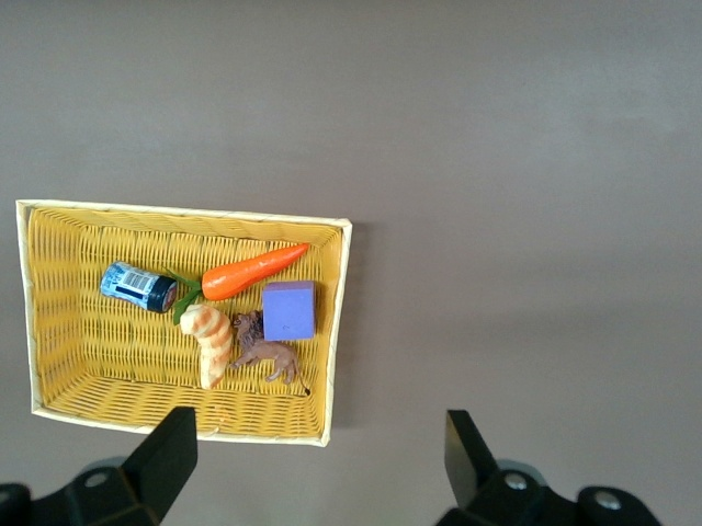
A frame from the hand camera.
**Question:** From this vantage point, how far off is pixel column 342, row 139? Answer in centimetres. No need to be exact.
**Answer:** Close to 53 centimetres.

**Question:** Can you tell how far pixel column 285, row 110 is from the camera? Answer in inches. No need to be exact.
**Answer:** The depth is 21 inches.

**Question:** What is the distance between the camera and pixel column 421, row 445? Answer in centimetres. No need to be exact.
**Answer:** Roughly 61 centimetres.

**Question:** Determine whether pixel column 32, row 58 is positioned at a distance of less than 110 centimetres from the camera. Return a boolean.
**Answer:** true

